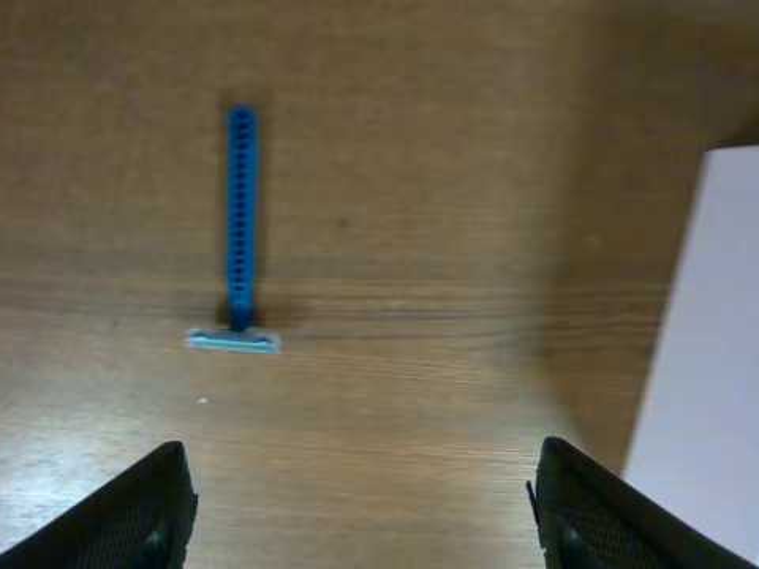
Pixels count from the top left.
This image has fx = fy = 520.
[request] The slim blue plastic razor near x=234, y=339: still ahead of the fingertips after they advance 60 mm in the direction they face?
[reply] yes
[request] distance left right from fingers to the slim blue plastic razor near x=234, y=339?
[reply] left by 66 mm
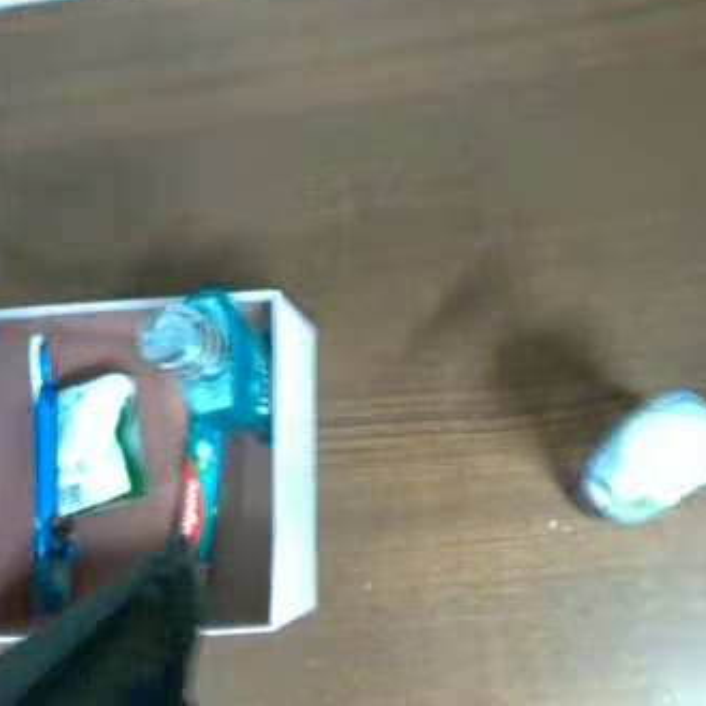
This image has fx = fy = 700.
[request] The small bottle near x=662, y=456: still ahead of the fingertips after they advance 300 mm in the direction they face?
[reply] no
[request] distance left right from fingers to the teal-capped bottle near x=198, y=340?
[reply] left by 111 mm
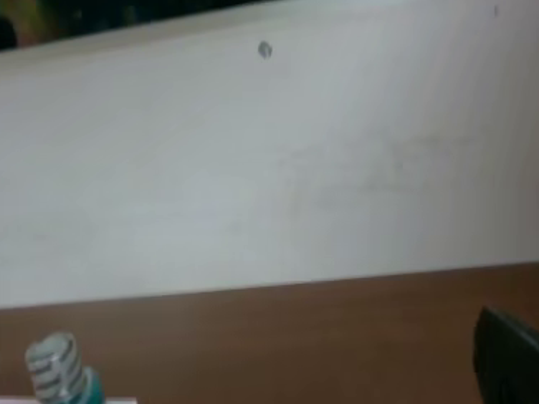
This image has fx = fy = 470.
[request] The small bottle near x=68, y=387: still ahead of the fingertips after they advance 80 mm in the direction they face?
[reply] yes
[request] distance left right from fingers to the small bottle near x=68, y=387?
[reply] left by 94 mm
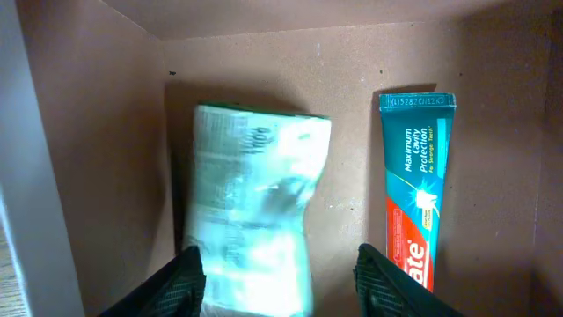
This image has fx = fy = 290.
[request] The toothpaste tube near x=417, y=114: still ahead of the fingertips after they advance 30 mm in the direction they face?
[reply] yes
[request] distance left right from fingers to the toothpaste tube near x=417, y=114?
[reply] right by 64 mm
